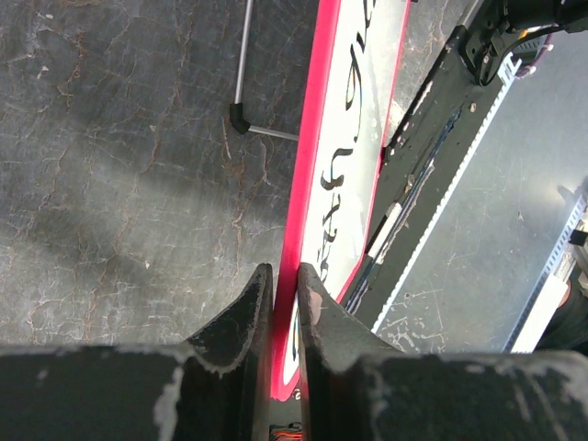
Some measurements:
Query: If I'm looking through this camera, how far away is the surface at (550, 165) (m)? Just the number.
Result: 0.643
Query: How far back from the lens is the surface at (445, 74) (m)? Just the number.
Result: 0.455
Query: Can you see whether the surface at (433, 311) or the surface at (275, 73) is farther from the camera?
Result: surface at (433, 311)
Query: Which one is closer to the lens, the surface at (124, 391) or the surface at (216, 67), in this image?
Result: surface at (124, 391)
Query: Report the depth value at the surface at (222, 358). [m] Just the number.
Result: 0.068
